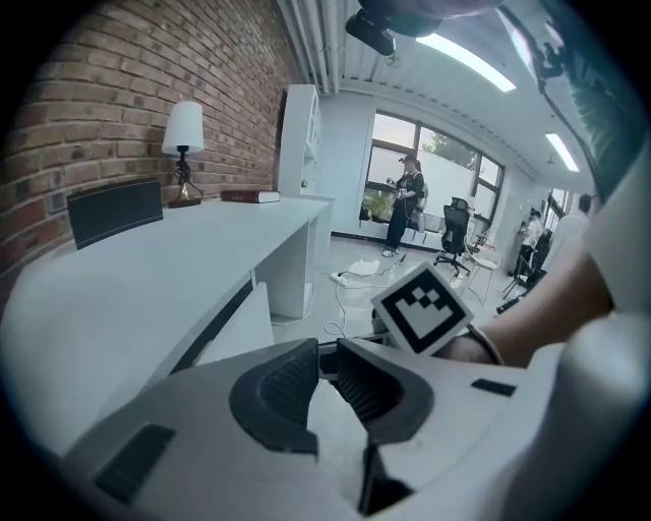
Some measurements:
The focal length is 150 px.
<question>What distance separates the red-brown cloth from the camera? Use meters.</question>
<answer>not in frame</answer>
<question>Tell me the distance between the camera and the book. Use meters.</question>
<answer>approximately 0.5 m</answer>
